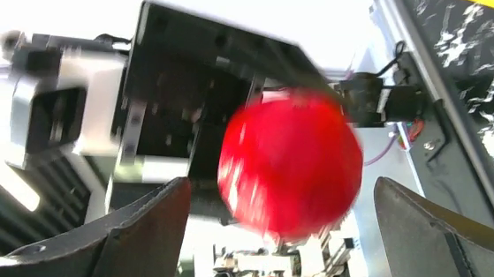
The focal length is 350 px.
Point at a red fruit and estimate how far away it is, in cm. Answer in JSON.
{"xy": [289, 168], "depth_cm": 15.1}
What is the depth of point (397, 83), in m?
0.64
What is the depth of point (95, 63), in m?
0.21
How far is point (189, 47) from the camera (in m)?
0.19
